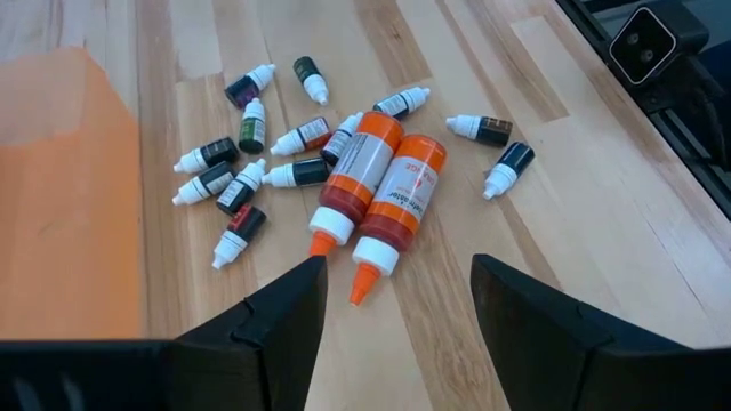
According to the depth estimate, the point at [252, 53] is 0.346m from the camera.
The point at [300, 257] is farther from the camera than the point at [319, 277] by 0.165m.
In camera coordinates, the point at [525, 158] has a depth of 0.262m.
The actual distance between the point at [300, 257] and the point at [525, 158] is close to 0.174m.
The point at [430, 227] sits 0.262m from the camera.
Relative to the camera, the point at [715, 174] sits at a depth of 0.265m.
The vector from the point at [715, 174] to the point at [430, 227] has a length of 0.211m.
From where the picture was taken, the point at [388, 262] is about 0.226m away.
